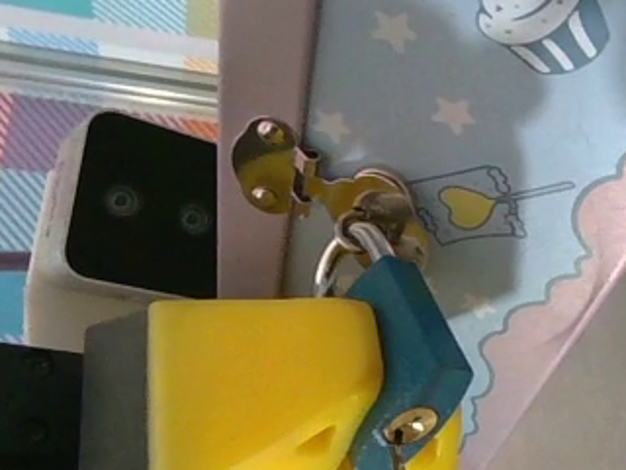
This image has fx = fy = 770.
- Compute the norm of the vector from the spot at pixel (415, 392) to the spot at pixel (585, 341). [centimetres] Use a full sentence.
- From the spot at pixel (415, 392) to the spot at pixel (585, 341) it is 17.1 cm.
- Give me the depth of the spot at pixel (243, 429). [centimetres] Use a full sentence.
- The distance from the camera to the spot at pixel (243, 429) is 10.8 cm.
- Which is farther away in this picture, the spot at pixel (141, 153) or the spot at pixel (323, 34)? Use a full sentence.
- Of the spot at pixel (141, 153) and the spot at pixel (323, 34), the one farther from the camera is the spot at pixel (141, 153).
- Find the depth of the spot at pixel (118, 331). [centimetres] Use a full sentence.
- From the lens, the spot at pixel (118, 331) is about 13.4 cm away.
